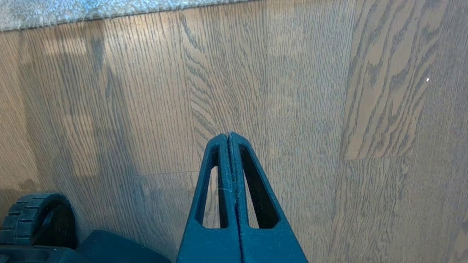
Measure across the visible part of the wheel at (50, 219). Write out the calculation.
Real size ≈ 12.8 cm
Edges: (5, 217), (75, 221)
Size in the image = sqrt((75 - 5)^2 + (221 - 217)^2) = 70 px
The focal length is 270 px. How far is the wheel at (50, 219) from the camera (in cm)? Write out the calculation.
Depth = focal length * real size / size in the image = 270 * 12.8 / 70 = 49.4 cm
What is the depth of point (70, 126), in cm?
48.4
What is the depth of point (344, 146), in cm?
47.1
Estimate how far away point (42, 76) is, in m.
0.449
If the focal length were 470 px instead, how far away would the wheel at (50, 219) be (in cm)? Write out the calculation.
Depth = focal length * real size / size in the image = 470 * 12.8 / 70 = 85.9 cm
